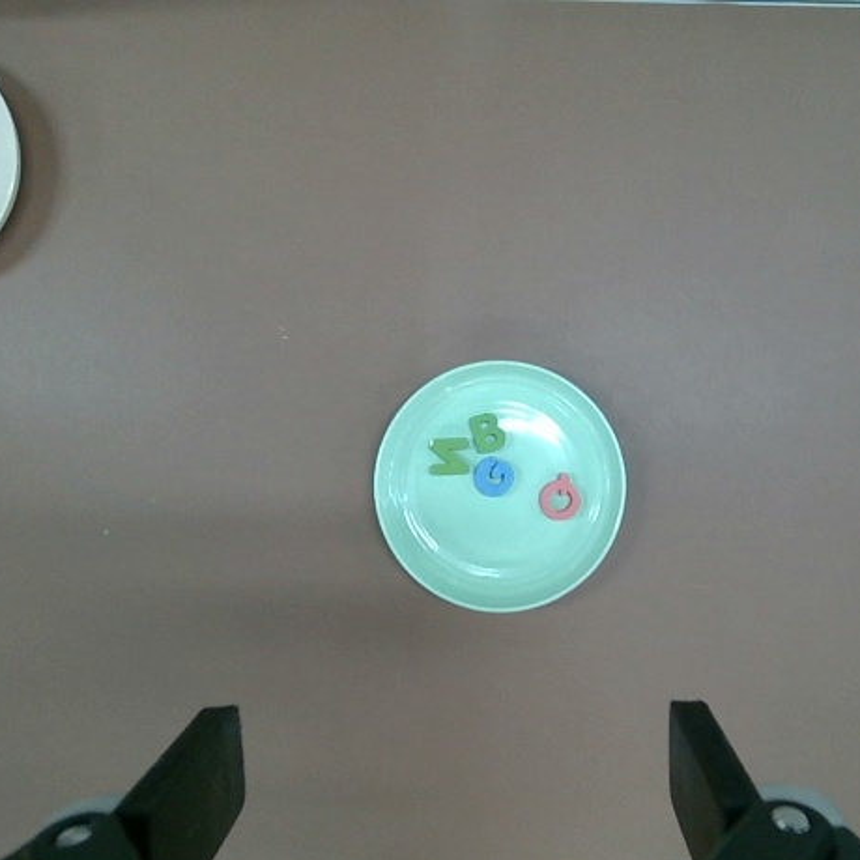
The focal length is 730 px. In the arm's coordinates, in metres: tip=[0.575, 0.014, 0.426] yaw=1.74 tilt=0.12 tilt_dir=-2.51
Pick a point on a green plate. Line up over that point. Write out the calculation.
Green plate: at (500, 559)
Spot straight below the gripper: (514, 519)
Gap right in the image ≈ -0.012 m
Gap up in the image ≈ -0.033 m
Image right, in the arm's axes = (cos(yaw), sin(yaw)) = (cos(1.74), sin(1.74)) = (-0.168, 0.986)
Image up, in the arm's axes = (-sin(yaw), cos(yaw)) = (-0.986, -0.168)
Move = gap right × image right + gap up × image up = -0.012 × (-0.168, 0.986) + (-0.033) × (-0.986, -0.168) = (0.035, -0.006) m
Goal = tip + move = (0.575, 0.014) + (0.035, -0.006) = (0.610, 0.008) m
Length of the move = √(0.035² + (-0.006)²) = 0.036 m
Already lined up (within 0.02 m)? 0.036 ≥ 0.02, so no
